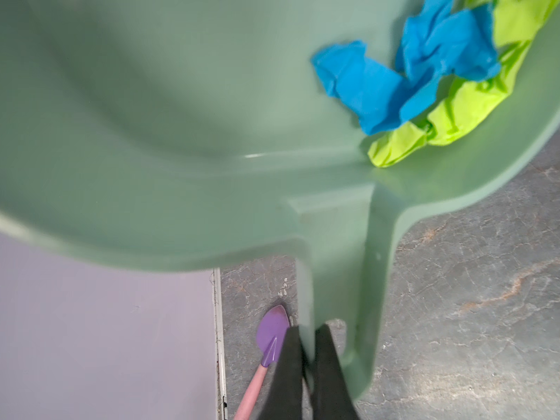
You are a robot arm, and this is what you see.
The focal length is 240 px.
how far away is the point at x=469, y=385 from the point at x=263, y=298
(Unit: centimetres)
33.9 cm
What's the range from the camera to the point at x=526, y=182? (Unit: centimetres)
28.2 cm
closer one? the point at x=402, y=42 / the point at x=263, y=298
the point at x=402, y=42
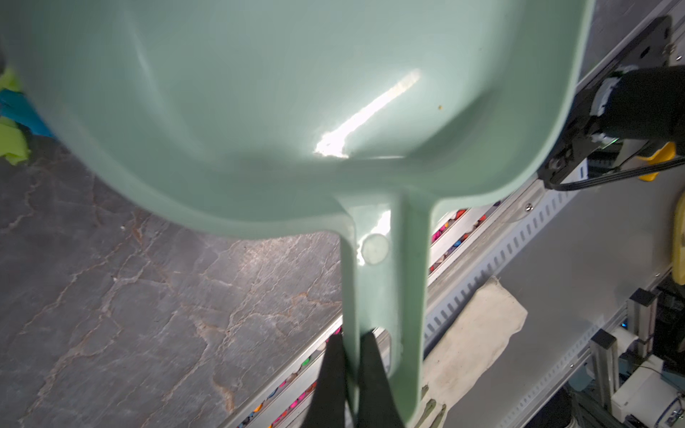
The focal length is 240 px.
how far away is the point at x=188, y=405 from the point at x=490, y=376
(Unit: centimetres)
41.4 cm
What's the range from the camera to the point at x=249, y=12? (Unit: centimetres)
6.0 cm
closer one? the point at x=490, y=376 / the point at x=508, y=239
the point at x=508, y=239
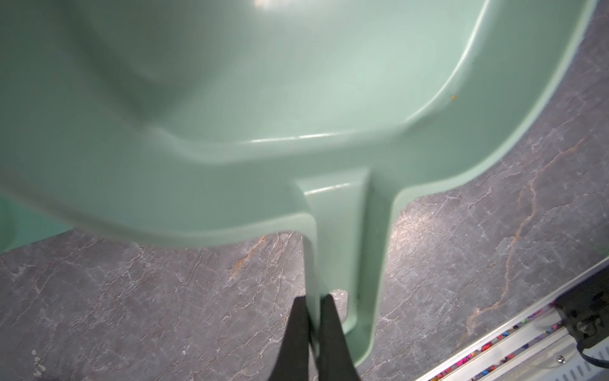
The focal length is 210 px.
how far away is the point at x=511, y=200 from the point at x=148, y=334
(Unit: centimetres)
48.2 cm
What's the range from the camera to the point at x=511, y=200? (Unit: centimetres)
26.2 cm
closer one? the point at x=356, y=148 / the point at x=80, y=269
the point at x=356, y=148
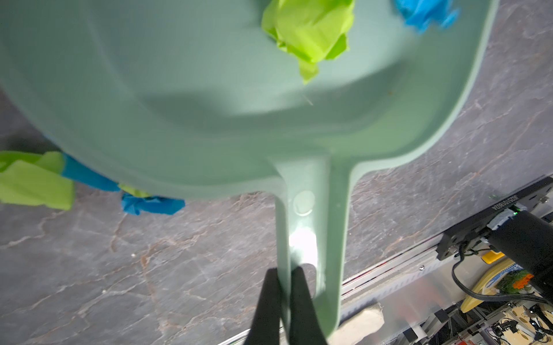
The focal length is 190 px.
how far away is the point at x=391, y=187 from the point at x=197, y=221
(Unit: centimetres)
15.0 cm
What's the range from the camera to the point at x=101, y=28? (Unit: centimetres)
6.0 cm
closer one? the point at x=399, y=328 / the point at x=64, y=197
the point at x=64, y=197
